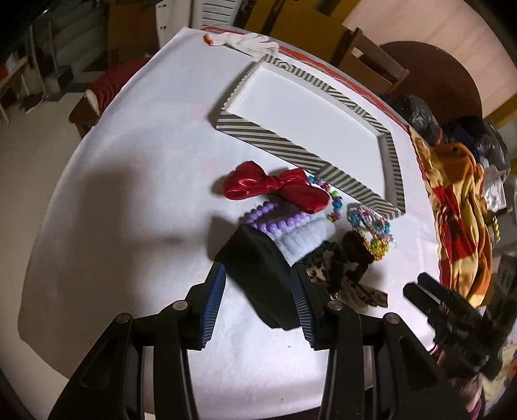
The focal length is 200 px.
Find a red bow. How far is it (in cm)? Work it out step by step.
Position in the image: (248, 181)
Edges: (227, 177), (328, 194)
Size in pixels = √((328 - 227)² + (194 - 177)²) = 102 px
Actual size ≈ 10.7 cm
Depth = focal length × actual size / size in pixels = 200 × 10.7 / 102 = 21.0 cm
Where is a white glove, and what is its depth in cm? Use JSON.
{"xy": [261, 47], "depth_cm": 35.1}
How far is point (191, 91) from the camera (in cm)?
24.3
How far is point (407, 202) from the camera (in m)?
0.36
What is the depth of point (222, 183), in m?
0.21
